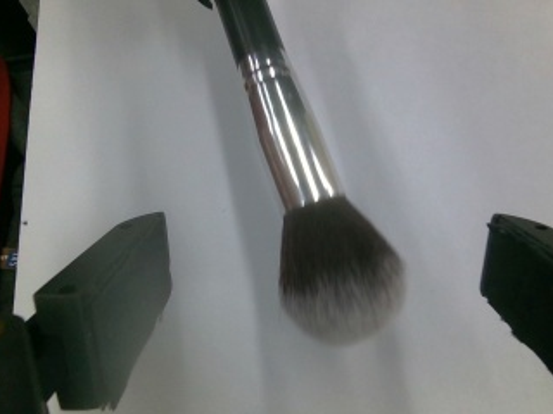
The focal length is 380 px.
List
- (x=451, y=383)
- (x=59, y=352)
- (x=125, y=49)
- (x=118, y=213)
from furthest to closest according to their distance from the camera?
(x=125, y=49) > (x=118, y=213) > (x=451, y=383) > (x=59, y=352)

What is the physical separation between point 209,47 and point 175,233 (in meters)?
0.10

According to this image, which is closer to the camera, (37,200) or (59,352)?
(59,352)

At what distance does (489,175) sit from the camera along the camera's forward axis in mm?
169

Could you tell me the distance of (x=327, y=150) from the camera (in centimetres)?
17.4

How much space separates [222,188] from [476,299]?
121 mm

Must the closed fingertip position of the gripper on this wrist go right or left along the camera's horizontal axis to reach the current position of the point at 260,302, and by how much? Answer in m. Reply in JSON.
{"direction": "left", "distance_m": 0.020}

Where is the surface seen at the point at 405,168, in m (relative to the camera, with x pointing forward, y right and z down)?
(0.172, 0.060, -0.018)

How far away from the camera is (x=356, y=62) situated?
0.612 ft

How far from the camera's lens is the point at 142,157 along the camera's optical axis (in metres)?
0.18

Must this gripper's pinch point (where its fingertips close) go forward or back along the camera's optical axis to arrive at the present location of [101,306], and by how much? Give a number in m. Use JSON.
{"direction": "back", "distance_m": 0.046}

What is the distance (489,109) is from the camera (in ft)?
0.58

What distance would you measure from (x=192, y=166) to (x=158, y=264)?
3.67 inches

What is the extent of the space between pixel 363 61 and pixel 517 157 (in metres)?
0.09

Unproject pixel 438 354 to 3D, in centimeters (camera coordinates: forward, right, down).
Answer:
(15.2, 6.7, 6.1)

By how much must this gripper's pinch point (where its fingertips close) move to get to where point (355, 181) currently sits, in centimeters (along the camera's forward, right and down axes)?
(6.0, 2.3, -1.8)

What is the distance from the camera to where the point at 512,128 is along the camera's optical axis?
0.17 meters

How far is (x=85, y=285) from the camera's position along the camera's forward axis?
0.215 feet

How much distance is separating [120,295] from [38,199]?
132 mm

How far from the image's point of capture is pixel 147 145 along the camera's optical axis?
0.18 meters

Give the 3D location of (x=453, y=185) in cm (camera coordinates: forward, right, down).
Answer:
(16.9, 8.1, -1.0)

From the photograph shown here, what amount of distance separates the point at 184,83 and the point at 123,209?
0.225ft

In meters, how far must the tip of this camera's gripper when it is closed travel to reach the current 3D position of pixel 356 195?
0.06

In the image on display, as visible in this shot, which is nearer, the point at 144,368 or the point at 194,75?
the point at 144,368

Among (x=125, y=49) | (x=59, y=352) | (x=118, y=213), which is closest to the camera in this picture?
(x=59, y=352)

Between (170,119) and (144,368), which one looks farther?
(170,119)

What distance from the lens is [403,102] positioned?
180 millimetres
